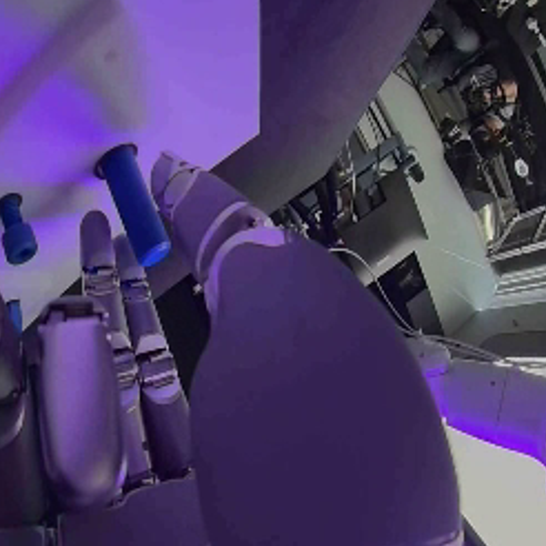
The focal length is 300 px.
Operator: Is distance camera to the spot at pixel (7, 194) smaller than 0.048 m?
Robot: No.
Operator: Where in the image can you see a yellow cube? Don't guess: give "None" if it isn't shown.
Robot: None
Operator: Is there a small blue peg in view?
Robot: Yes.
